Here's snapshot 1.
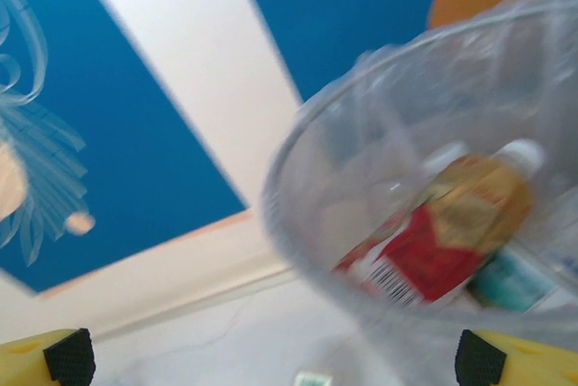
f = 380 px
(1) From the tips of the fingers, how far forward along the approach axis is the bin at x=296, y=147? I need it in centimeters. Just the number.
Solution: 21.3
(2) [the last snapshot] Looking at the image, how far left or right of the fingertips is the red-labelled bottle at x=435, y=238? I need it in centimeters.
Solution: right by 10.1
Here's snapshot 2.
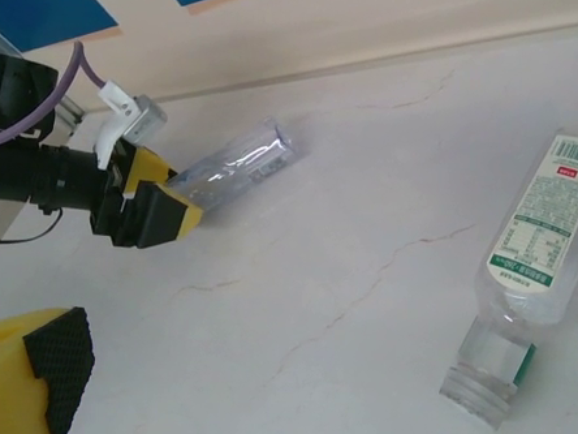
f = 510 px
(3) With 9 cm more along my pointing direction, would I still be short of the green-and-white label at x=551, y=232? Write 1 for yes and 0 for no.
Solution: 1
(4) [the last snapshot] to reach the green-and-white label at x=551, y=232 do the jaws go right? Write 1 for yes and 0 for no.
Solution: 1
